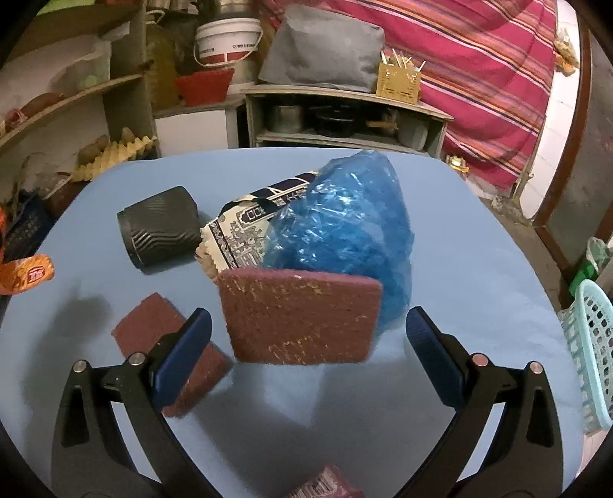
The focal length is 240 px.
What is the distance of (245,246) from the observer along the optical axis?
0.14 m

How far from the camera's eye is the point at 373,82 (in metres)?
0.69

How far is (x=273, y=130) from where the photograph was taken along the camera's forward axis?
2.885 ft

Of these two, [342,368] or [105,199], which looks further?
[105,199]

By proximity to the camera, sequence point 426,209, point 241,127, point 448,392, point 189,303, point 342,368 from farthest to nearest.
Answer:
point 241,127
point 426,209
point 189,303
point 342,368
point 448,392

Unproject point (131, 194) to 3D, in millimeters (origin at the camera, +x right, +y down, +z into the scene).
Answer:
(-261, -75, 279)

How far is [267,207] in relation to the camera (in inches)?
5.41

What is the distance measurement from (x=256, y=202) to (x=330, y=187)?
47mm

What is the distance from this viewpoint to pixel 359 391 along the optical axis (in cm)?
12.3

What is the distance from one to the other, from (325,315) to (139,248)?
0.15 metres

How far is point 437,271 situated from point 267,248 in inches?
6.31

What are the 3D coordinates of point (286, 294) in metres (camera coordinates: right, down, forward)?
(-0.010, 0.024, 0.111)

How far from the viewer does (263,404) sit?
11.6 centimetres

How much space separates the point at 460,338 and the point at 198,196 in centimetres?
30.8

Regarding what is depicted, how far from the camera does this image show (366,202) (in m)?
0.12

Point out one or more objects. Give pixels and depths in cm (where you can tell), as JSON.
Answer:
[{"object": "plastic bag", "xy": [345, 234], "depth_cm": 11.3}, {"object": "printed packet", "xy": [245, 230], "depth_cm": 13.5}, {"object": "table", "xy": [479, 268], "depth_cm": 19.7}, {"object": "basket", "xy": [590, 345]}, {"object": "cup", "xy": [161, 226], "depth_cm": 17.0}]

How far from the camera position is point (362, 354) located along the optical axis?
0.435 ft

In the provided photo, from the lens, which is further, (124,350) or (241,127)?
(241,127)
